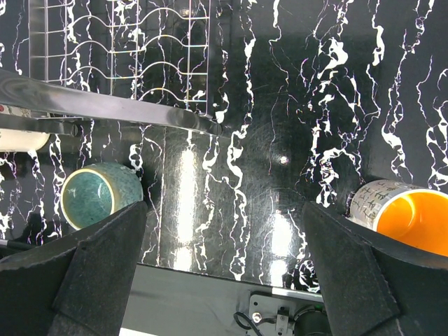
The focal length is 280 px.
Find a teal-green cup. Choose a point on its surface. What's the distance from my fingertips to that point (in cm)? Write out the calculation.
Where the fingertips would meet: at (223, 206), depth ≈ 14.9 cm
Teal-green cup: at (99, 189), depth ≈ 45.9 cm
Ahead = object depth − fingertip depth = 45.9 − 14.9 = 31.0 cm
Right of the fingertips ≈ -21.3 cm
Down from the fingertips ≈ 1.1 cm
Total distance = √(ahead² + right² + down²) = √(31.0² + (-21.3)² + 1.1²) = 37.6 cm
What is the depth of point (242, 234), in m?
0.425
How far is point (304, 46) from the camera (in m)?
0.390
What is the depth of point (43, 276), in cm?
6.6
